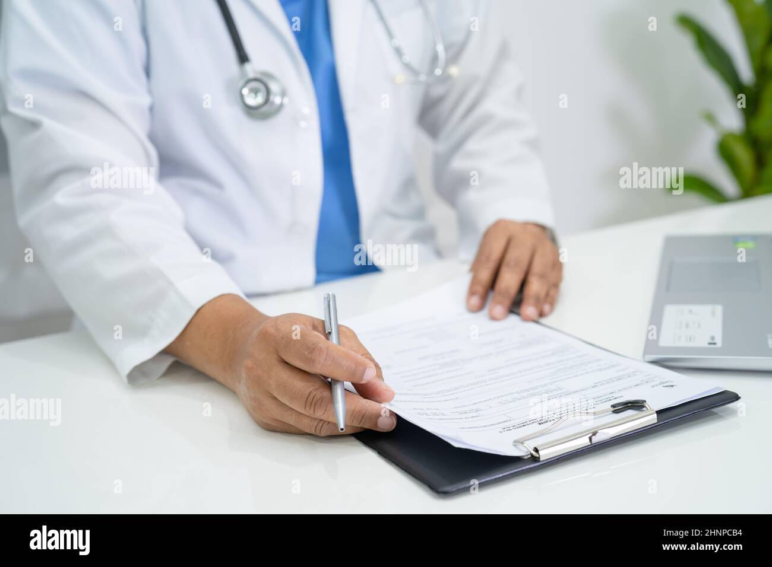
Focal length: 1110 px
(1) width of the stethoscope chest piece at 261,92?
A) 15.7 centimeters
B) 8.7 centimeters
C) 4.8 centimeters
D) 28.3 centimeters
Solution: C) 4.8 centimeters
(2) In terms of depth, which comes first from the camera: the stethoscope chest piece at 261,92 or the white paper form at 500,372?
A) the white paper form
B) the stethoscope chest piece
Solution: A) the white paper form
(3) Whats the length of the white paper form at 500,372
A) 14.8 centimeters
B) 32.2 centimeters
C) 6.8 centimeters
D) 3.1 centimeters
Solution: B) 32.2 centimeters
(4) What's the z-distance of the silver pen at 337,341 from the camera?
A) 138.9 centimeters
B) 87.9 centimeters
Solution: B) 87.9 centimeters
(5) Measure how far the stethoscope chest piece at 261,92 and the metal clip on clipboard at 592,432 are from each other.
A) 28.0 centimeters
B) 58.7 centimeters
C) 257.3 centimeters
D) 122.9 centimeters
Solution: B) 58.7 centimeters
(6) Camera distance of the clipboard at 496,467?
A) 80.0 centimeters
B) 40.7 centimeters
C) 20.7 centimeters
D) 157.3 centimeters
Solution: A) 80.0 centimeters
